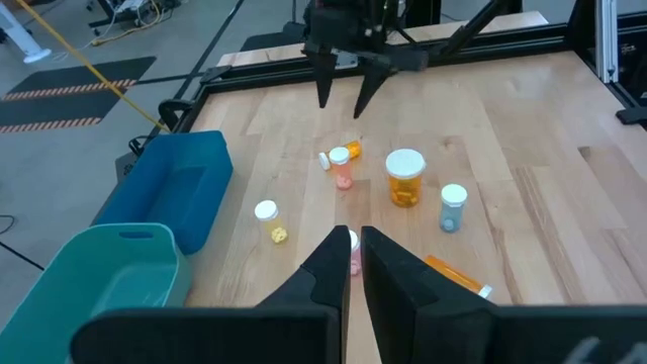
Looking down the gripper's axis, the fingertips are behind the small bottle seen at (266, 211) by 25.3 cm.
The small bottle seen at (266, 211) lies to the gripper's left.
